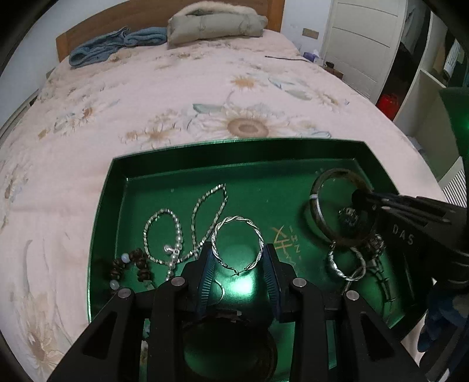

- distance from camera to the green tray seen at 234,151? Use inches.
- 6.8 in.
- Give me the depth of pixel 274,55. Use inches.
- 23.2 in.
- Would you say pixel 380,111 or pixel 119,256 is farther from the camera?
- Pixel 380,111.
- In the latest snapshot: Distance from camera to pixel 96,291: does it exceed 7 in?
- No.
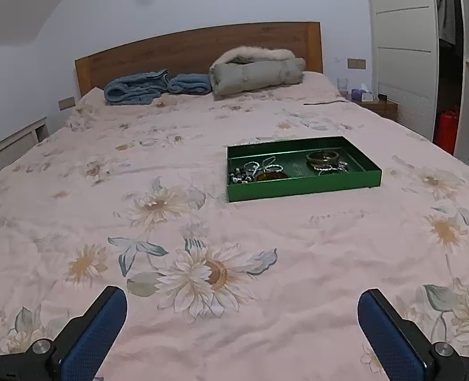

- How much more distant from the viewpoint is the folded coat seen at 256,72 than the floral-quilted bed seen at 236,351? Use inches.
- 46.3 in.
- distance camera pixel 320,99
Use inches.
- 51.2 in.
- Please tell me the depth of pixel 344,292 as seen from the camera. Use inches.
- 11.0 in.
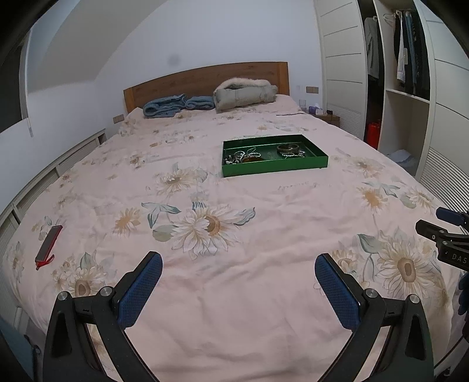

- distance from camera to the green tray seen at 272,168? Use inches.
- 18.2 in.
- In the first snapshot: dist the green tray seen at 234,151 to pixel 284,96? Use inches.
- 9.0 in.
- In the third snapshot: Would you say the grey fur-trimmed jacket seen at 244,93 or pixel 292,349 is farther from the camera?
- The grey fur-trimmed jacket seen at 244,93.
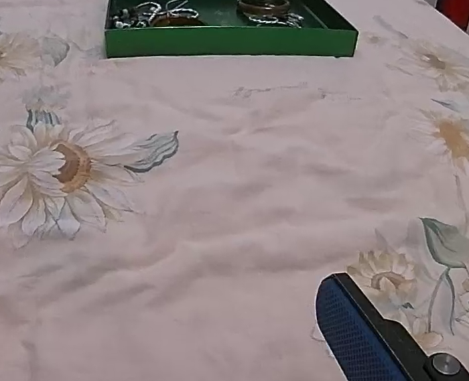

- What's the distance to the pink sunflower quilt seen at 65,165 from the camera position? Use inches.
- 11.1 in.
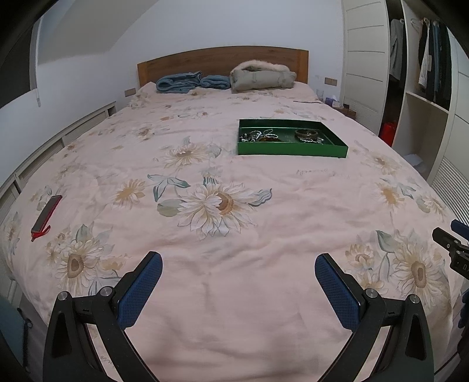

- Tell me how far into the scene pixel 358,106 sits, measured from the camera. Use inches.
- 53.9 in.
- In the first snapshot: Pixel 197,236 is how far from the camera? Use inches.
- 5.5 in.
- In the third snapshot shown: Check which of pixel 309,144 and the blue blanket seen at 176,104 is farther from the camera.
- The blue blanket seen at 176,104.
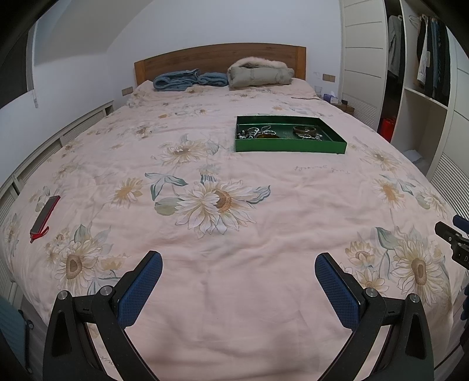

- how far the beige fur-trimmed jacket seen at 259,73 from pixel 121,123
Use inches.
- 41.9 in.
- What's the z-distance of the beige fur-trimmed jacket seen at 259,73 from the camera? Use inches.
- 45.7 in.
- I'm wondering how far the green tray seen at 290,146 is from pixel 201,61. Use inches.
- 66.3 in.
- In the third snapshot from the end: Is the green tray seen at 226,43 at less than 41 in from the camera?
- Yes.
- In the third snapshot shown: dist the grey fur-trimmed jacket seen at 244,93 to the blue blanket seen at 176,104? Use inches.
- 24.6 in.
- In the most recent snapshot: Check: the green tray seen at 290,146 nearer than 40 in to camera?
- Yes.
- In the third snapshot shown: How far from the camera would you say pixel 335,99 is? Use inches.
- 61.0 in.
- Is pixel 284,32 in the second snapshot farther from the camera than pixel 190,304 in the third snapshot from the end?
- Yes.
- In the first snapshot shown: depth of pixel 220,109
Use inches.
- 10.0 in.
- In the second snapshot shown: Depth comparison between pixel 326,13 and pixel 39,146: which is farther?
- Pixel 326,13.
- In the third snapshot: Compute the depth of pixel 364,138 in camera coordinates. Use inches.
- 52.3 in.
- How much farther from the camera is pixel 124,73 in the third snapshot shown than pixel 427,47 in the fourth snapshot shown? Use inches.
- 33.5 in.
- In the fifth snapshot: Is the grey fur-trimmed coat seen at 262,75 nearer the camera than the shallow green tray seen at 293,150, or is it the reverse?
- The shallow green tray.
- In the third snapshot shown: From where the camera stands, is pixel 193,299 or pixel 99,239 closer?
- Pixel 193,299.
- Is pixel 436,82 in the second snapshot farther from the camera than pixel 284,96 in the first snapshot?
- Yes.
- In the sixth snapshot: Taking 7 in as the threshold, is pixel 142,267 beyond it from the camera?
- No.
